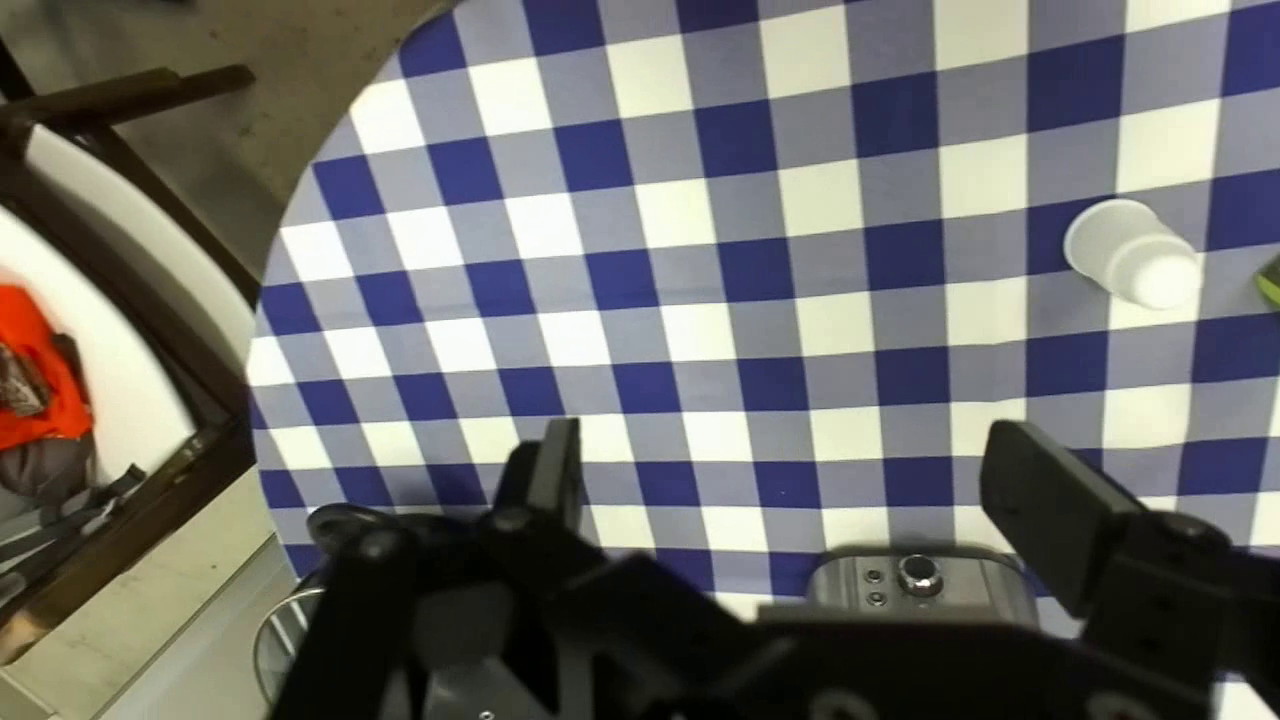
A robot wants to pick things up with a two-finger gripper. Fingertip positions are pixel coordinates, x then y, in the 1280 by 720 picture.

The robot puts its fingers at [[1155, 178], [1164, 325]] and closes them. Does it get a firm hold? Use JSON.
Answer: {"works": true}

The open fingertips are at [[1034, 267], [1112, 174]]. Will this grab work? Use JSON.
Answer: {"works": false, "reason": "misses"}

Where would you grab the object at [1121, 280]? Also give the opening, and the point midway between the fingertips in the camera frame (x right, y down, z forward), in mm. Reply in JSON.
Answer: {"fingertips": [[1084, 299], [1188, 212]], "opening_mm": 60, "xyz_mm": [252, -53, 375]}

